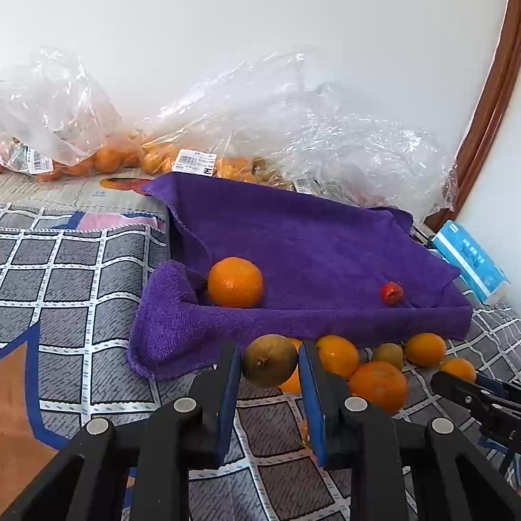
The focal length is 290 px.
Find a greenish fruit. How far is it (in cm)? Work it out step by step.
Location: (270, 360)
Edge pixels: (269, 334), (269, 387)
Span in the image = 387 − 334 = 53 px
Physical span ≈ 2.3 cm
Depth = focal length × physical span / span in the image = 290 × 2.3 / 53 = 12.6 cm
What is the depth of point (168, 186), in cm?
25.9
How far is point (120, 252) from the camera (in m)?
0.21
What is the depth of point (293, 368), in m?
0.12
